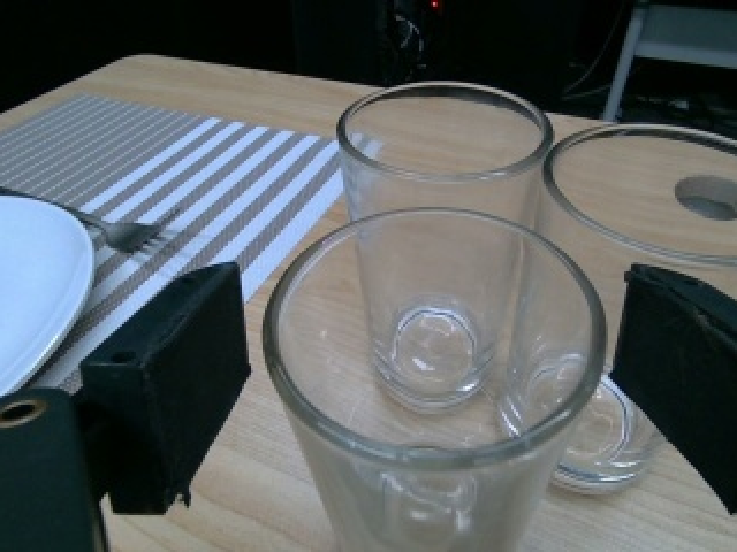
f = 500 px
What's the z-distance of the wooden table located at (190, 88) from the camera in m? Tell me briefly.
Measured from the camera, the wooden table located at (190, 88) is 0.461m away.
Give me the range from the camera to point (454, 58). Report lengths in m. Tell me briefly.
The camera is separated from point (454, 58) by 1.856m.
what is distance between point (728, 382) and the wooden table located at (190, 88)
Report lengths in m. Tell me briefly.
Between point (728, 382) and the wooden table located at (190, 88), the distance is 0.484m.
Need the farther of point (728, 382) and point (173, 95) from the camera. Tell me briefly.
Looking at point (728, 382) and point (173, 95), the one further back is point (173, 95).
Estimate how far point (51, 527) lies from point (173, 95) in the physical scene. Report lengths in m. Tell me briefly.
The Euclidean distance from point (173, 95) to point (51, 527) measures 0.468m.
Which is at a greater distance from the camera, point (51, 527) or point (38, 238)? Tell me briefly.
Between point (38, 238) and point (51, 527), the one that lies farther from the camera is point (38, 238).
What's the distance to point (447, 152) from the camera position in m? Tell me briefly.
From where the picture was taken, point (447, 152) is about 0.172m away.
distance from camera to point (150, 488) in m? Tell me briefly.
The z-distance from the camera to point (150, 488) is 0.073m.
